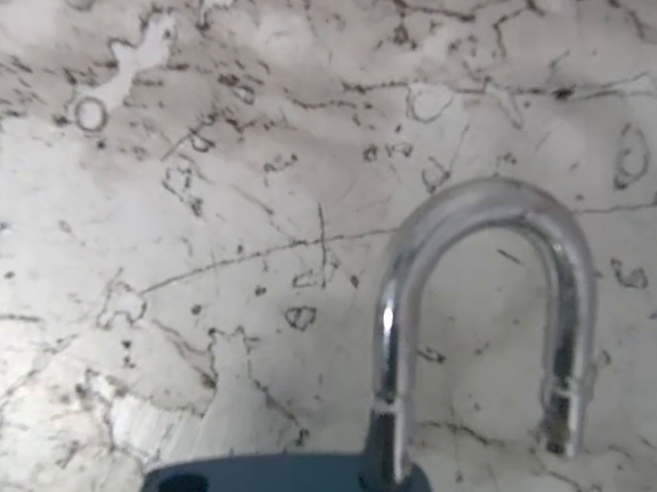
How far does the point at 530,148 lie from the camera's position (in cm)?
11.7

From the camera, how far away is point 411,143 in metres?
0.115

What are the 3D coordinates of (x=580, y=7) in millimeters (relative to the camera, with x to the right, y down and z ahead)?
(41, -37, 113)

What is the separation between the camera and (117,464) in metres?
0.123

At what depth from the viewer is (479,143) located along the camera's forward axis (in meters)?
0.116

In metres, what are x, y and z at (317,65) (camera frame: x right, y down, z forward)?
(-0.002, -0.029, 0.112)

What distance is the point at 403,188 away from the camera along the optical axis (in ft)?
0.383

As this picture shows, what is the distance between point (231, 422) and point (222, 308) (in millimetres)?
20

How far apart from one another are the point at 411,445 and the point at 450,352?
3.7cm

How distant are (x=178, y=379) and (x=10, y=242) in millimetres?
36

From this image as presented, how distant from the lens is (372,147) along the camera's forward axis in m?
0.115

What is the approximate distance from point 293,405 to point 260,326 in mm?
15

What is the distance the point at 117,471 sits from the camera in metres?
0.123

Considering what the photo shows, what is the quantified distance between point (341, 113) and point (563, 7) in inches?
1.58

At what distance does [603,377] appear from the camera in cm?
12.5

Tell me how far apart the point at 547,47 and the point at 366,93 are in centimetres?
3.1

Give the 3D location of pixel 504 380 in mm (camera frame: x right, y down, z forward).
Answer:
(31, 22, 124)

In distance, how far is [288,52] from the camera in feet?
0.366
